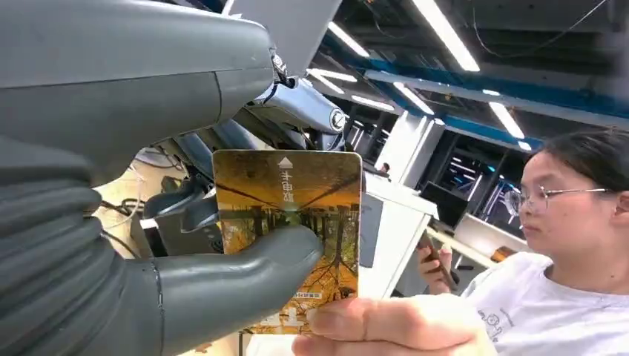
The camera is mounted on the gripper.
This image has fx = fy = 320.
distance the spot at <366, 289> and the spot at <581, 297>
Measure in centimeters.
Measured in 3D, the distance from the spot at <366, 289> to the spot at <581, 297> is 38.2 centimeters.
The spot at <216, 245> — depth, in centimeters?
In this image, the depth of the spot at <216, 245> is roughly 49.1 centimeters.
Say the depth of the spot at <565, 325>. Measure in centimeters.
From the viewpoint of this photo, the spot at <565, 325> is 49.9 centimeters away.
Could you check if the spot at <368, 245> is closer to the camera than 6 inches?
no
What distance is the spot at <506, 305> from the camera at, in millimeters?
The distance from the camera to the spot at <506, 305> is 604 millimeters.
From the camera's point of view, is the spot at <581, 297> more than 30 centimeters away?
yes
